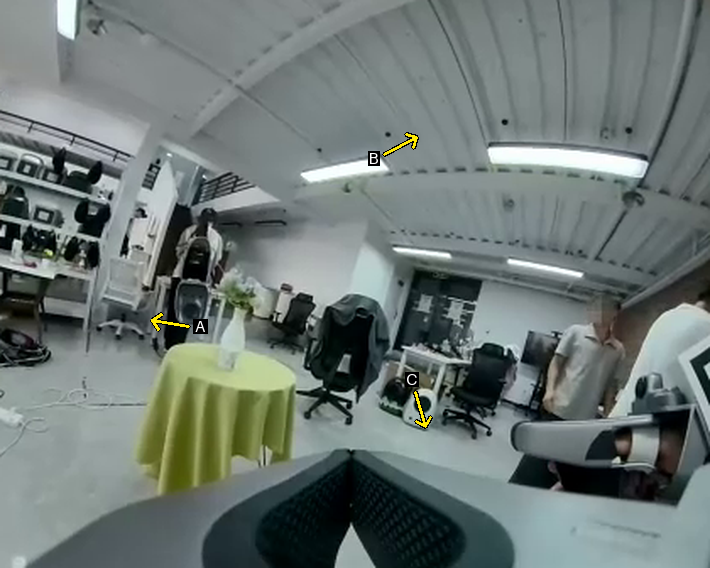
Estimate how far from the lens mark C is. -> About 228 centimetres.
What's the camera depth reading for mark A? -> About 262 centimetres.
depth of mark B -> About 251 centimetres.
